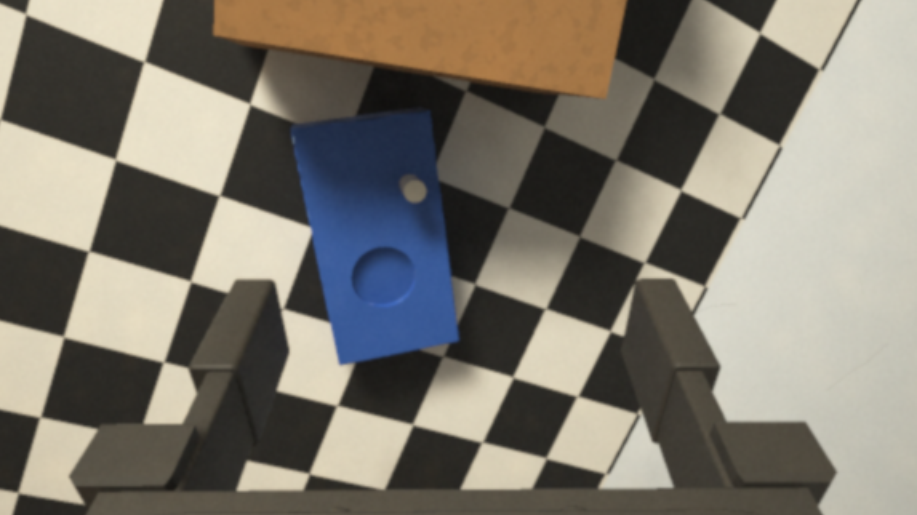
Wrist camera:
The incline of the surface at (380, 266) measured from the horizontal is 0 degrees.
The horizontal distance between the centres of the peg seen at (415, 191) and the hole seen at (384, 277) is 3.3 cm.
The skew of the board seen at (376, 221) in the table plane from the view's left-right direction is 83 degrees.
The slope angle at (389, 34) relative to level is 0 degrees.
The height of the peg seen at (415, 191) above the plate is 1.3 cm.
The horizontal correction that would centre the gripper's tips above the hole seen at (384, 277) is 1.6 cm.
